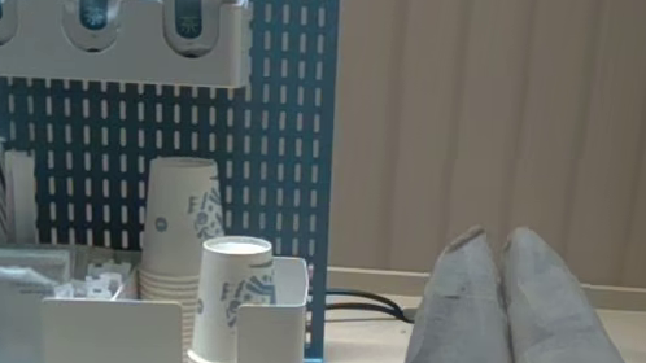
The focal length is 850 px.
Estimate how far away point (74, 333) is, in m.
0.62
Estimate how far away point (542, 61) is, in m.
0.98
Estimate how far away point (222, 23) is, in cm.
61.2
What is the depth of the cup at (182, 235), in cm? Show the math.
Physical span ≈ 9.6 cm
Edge pixels: (180, 278), (187, 157)
Span in pixels = √((187 - 180)² + (278 - 157)²) = 121 px
Depth = focal length × physical span / span in pixels = 850 × 9.6 / 121 = 67.4 cm
